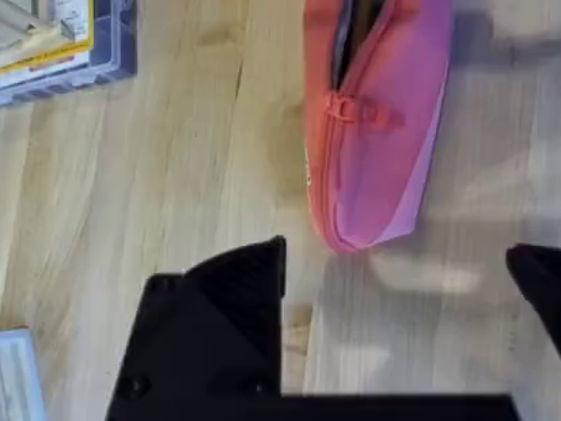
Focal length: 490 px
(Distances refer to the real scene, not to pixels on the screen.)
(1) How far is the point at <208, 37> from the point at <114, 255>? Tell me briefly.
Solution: It comes to 8.4 inches.
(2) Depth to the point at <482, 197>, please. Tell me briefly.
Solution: Its depth is about 13.4 inches.
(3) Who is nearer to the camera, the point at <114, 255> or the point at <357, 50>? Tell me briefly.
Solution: That's the point at <357, 50>.
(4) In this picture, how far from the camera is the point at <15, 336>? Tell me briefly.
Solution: Its depth is about 18.1 inches.
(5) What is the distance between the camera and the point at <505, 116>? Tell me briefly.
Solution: About 13.5 inches.
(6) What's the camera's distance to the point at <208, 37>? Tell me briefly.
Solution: It's about 17.4 inches away.
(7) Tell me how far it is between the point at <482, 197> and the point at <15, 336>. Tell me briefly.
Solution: My estimate is 16.7 inches.
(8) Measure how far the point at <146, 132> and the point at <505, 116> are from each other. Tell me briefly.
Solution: Roughly 11.8 inches in a straight line.
